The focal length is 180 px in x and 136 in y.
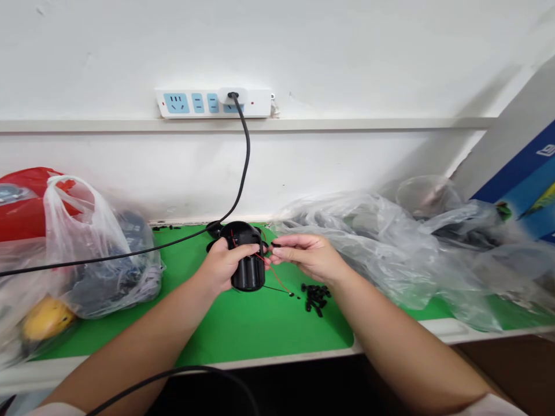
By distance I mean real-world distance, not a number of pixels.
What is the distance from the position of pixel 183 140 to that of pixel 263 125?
163 mm

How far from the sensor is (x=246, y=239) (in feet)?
1.02

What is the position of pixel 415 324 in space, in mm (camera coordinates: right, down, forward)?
(185, 210, 274)

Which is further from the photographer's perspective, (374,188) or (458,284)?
(374,188)

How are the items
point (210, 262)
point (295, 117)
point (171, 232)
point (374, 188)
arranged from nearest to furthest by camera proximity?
point (210, 262) < point (295, 117) < point (171, 232) < point (374, 188)

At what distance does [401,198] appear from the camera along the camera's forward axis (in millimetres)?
525

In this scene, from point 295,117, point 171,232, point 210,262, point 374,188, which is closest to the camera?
point 210,262

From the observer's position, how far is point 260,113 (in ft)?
1.02

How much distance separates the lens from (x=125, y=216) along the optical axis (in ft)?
1.19

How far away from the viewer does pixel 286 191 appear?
0.50 metres

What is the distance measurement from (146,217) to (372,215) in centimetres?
62.5

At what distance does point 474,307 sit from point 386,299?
0.20 meters

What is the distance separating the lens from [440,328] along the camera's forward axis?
13.39 inches

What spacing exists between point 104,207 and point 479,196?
2.454 ft

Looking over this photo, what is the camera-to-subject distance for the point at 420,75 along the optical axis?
36.3 centimetres

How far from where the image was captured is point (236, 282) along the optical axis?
0.28 m

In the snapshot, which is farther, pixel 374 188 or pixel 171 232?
pixel 374 188

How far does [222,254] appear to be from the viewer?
26.4 cm

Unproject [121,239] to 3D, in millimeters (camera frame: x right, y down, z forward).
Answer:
(-248, 66, 259)

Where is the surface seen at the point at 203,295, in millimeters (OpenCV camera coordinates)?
(-105, 164, 246)

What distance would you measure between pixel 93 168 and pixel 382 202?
65.5cm

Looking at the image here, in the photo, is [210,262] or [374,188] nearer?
[210,262]

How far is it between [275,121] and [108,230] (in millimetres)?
381
